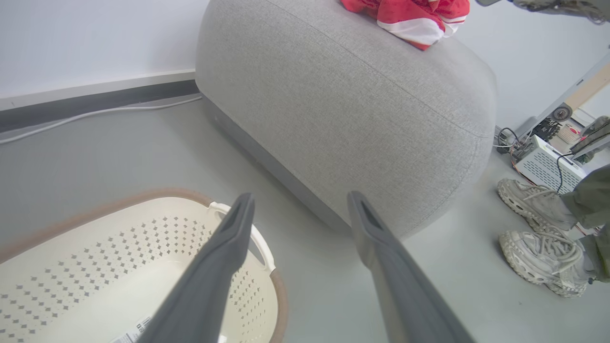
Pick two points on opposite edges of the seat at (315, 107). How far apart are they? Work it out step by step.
True size ≈ 55.0 cm
Edge pixels: (196, 73), (488, 158)
Apparent size = √((488 - 196)² + (158 - 73)²) = 304 px
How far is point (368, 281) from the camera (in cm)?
47.8
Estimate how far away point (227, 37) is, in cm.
40.8
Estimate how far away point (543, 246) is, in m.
0.639
